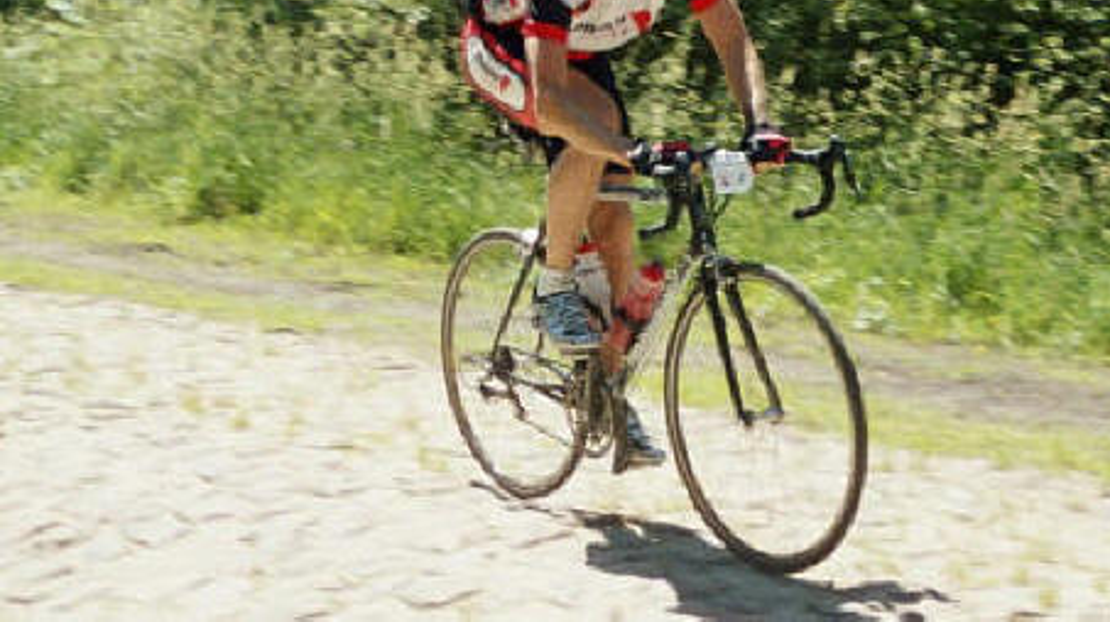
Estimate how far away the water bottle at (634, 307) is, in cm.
590.2
